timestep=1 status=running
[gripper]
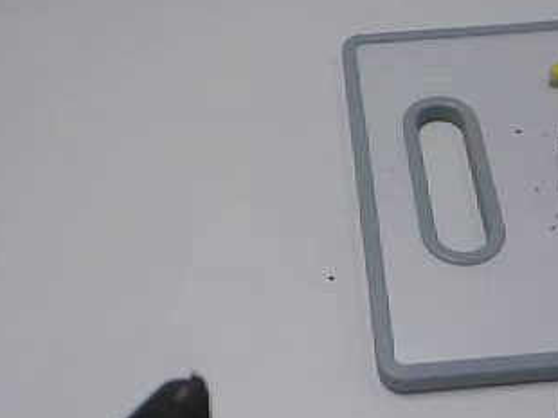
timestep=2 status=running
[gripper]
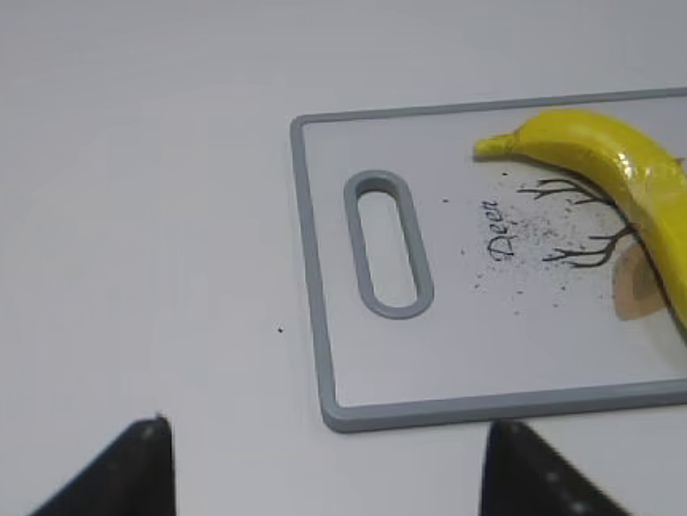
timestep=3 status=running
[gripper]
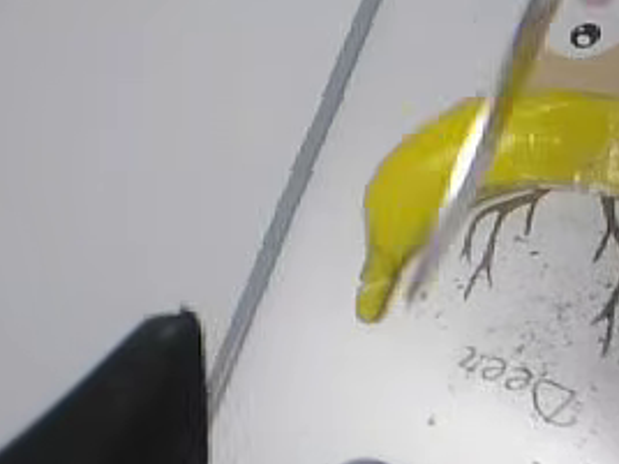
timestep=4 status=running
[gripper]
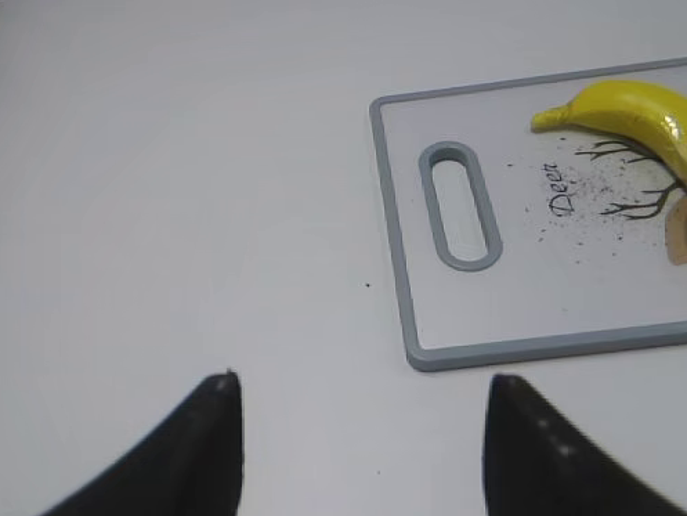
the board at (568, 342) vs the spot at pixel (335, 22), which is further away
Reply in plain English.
The spot at pixel (335, 22), by depth.
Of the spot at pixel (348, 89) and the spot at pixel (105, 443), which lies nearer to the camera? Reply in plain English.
The spot at pixel (105, 443), I think.
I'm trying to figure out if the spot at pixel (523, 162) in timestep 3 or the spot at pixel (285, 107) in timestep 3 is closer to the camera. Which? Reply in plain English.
The spot at pixel (523, 162) in timestep 3 is closer to the camera.
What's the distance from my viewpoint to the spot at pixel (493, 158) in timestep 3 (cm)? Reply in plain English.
The depth is 39.1 centimeters.
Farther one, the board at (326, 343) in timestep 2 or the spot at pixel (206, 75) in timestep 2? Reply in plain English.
I'd go with the spot at pixel (206, 75) in timestep 2.
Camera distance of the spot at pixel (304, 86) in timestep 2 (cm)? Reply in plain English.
54.2 centimeters, roughly.
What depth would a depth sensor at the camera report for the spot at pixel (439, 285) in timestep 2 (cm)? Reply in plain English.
42.7 centimeters, roughly.
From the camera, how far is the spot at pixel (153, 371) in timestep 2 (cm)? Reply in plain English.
The depth is 39.5 centimeters.
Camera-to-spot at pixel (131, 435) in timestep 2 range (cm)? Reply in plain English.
The depth is 10.9 centimeters.
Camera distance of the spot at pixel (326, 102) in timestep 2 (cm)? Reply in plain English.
The depth is 53.2 centimeters.
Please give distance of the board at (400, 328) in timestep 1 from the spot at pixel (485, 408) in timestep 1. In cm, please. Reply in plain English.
They're about 5.0 centimeters apart.
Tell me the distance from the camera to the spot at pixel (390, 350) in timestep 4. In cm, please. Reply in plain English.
Roughly 38.6 centimeters.
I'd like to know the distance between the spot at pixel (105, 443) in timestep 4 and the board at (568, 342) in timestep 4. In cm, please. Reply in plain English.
It's about 25.5 centimeters.
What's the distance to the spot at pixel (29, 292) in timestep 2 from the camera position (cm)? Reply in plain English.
42.4 centimeters, roughly.
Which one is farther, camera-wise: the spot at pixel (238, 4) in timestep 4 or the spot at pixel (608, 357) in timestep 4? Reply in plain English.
That would be the spot at pixel (238, 4) in timestep 4.
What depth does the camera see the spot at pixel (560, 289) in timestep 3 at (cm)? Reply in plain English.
That's 40.9 centimeters.
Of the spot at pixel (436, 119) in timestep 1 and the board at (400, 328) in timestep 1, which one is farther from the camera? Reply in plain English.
The spot at pixel (436, 119) in timestep 1, it's more distant.
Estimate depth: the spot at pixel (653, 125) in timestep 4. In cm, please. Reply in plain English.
About 43.0 centimeters from the camera.
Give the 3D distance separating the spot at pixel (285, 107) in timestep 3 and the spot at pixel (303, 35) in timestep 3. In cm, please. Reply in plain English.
That's roughly 3.0 centimeters.
